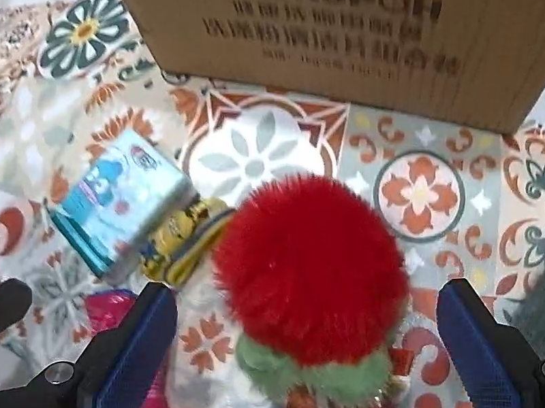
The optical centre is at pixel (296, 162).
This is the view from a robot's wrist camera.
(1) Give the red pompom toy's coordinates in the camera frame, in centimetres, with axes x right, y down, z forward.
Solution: [0.2, 3.5, 14.2]
